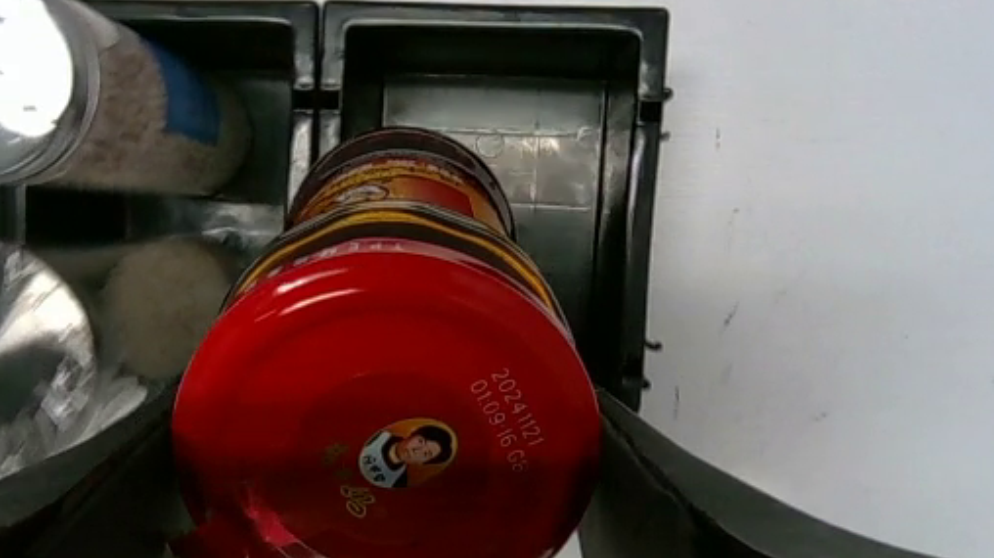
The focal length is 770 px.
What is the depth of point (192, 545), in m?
0.117
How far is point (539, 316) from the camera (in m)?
0.107
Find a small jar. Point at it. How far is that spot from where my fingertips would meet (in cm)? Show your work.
Where the fingertips would meet: pixel (394, 396), depth: about 14.9 cm
Small jar: pixel (6, 83), depth: about 20.7 cm
Forward = object depth - fingertip depth = 20.7 - 14.9 = 5.8 cm
Right of the fingertips: about -10.8 cm
Down from the fingertips: about -7.9 cm
Straight-line distance = sqrt(forward^2 + right^2 + down^2) = sqrt(5.8^2 + (-10.8)^2 + (-7.9)^2) = 14.6 cm
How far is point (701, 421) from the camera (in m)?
0.348
